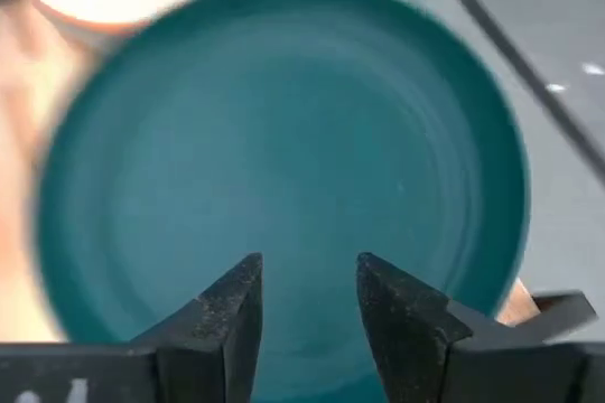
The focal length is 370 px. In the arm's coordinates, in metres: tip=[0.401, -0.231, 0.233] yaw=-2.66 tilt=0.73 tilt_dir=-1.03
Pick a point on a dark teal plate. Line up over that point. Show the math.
Dark teal plate: pixel (282, 157)
Spot straight below the gripper: (310, 296)
Error right in the picture ≈ -0.014 m
Error up in the picture ≈ 0.075 m
Picture right, in the arm's axes = (cos(yaw), sin(yaw)) = (cos(-2.66), sin(-2.66)) = (-0.886, -0.463)
Picture up, in the arm's axes = (-sin(yaw), cos(yaw)) = (0.463, -0.886)
Move = error right × picture right + error up × picture up = -0.014 × (-0.886, -0.463) + 0.075 × (0.463, -0.886) = (0.047, -0.060) m
Target = tip + move = (0.401, -0.231) + (0.047, -0.060) = (0.448, -0.291) m
Length of the move = √(0.047² + (-0.060)²) = 0.076 m
Lined up before moving (within 0.02 m)? 0.076 ≥ 0.02, so no
